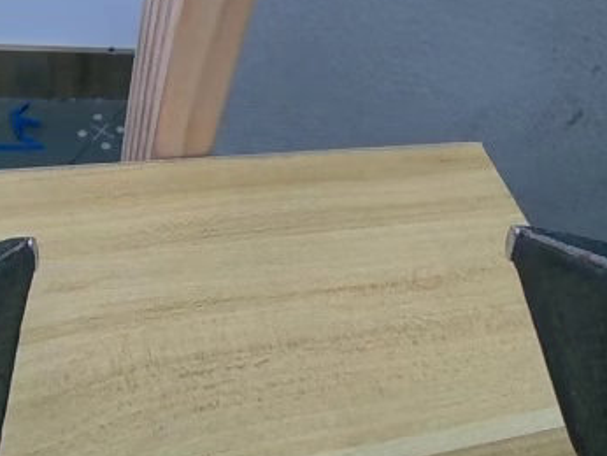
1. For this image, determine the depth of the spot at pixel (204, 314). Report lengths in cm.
Approximately 18.2 cm
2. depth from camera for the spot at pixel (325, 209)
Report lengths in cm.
Approximately 21.5 cm
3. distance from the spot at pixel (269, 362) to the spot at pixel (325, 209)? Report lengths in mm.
Approximately 56 mm
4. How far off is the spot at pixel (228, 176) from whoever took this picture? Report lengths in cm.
Approximately 21.2 cm
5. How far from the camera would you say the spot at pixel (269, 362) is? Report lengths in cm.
Approximately 18.0 cm
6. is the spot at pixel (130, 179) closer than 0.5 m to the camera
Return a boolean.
True
